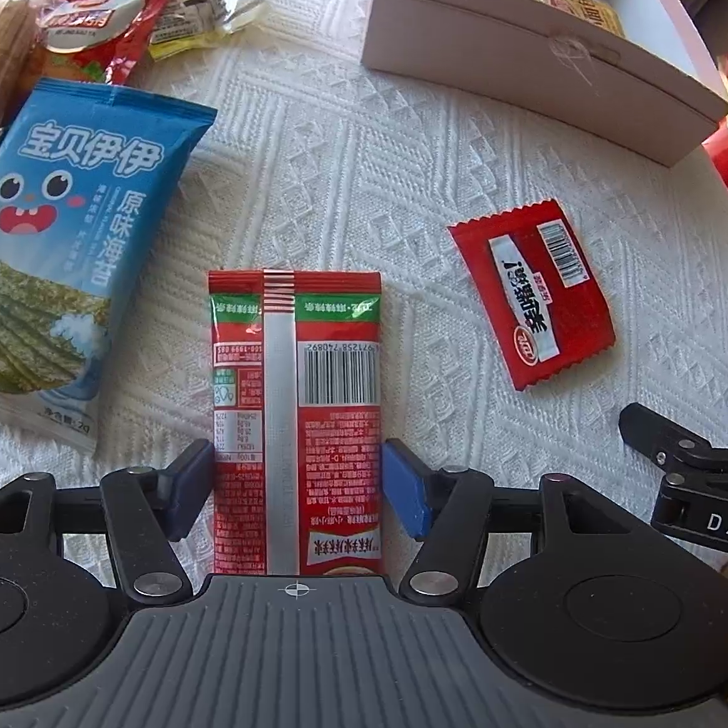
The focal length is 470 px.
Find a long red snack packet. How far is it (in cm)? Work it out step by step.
Pixel: (295, 338)
Opposite edges: (214, 422), (379, 422)
Size in the image = 379 − 214 = 165 px
True size ≈ 5.4 cm
Distance from the camera = focal length × true size / size in the image = 470 × 5.4 / 165 = 15.4 cm
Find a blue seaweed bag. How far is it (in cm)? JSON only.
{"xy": [59, 228], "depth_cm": 16.1}
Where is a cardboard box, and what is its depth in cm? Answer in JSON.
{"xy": [650, 92], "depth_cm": 16.0}
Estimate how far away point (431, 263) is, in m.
0.184
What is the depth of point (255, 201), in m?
0.188
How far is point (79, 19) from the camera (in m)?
0.186
